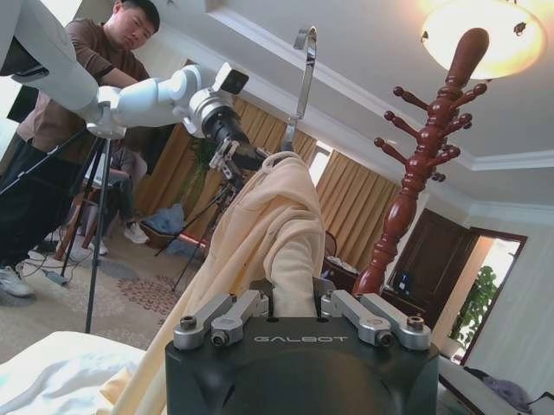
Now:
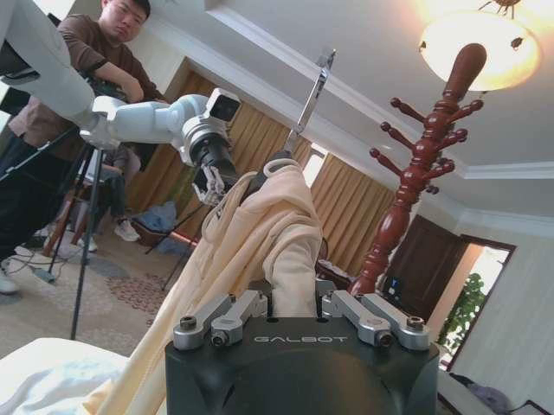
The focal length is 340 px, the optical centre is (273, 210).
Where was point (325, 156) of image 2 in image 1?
[330, 153]
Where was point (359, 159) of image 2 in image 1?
[365, 155]
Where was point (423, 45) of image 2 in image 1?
[425, 35]
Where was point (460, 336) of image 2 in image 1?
[474, 330]
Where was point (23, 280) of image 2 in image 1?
[37, 283]
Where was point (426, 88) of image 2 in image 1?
[429, 79]
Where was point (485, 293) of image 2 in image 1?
[497, 286]
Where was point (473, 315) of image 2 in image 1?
[485, 308]
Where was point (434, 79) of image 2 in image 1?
[437, 69]
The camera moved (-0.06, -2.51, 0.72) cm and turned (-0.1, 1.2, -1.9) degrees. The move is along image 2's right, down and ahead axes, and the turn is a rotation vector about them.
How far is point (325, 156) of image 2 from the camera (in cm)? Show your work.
Same point in image 1: (330, 153)
Lens distortion: small
Corrected for the turn = (330, 153) rotated by (0.1, -1.2, 1.9) degrees = (325, 154)
Parallax in y = 154 - 156 = -2 px, too small to triangulate
Depth ≈ 530.4 cm
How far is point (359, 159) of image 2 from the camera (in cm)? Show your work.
Same point in image 1: (365, 155)
Lens distortion: small
Corrected for the turn = (365, 155) rotated by (0.1, -1.2, 1.9) degrees = (359, 158)
Parallax in y = 158 - 159 = -1 px, too small to triangulate
Depth ≈ 484.6 cm
